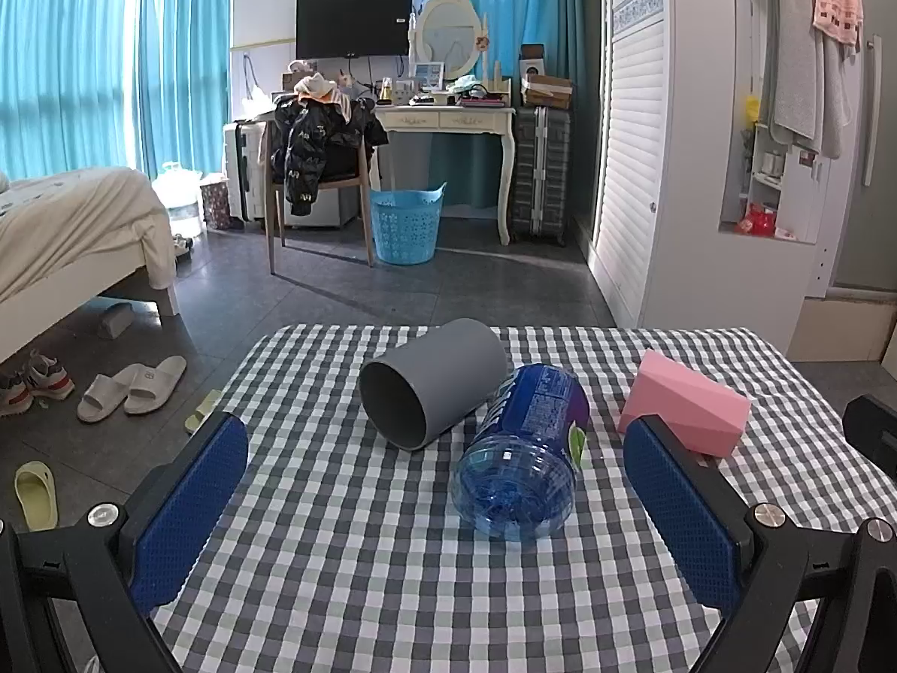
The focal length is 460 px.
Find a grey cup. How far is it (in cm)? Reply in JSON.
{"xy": [432, 392], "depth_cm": 30.0}
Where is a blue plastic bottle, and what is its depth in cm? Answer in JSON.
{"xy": [522, 459], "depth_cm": 23.0}
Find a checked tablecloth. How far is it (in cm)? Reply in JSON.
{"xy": [376, 584], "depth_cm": 21.5}
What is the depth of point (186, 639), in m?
0.16
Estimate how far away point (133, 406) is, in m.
1.05
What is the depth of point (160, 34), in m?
2.69
